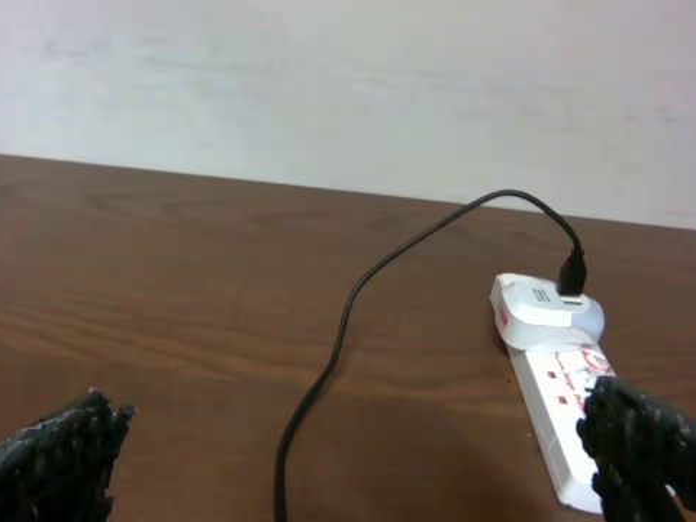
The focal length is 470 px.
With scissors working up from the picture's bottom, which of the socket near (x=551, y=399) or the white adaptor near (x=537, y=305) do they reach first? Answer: the socket
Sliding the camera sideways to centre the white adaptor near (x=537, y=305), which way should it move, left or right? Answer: right
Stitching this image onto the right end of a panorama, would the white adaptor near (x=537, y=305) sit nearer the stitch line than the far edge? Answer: no
